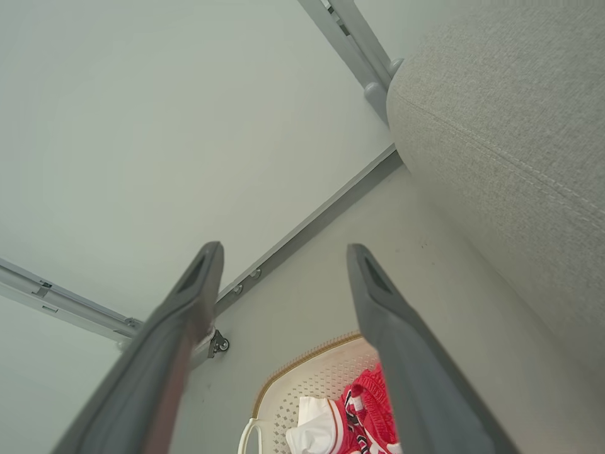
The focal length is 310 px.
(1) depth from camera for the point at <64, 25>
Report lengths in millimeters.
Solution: 516 mm
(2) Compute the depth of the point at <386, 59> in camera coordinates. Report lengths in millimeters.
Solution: 669 mm
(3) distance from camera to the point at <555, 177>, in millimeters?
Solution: 213 mm
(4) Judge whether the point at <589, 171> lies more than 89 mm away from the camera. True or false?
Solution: true
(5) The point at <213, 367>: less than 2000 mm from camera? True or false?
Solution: true
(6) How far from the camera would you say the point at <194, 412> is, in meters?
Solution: 0.847 m
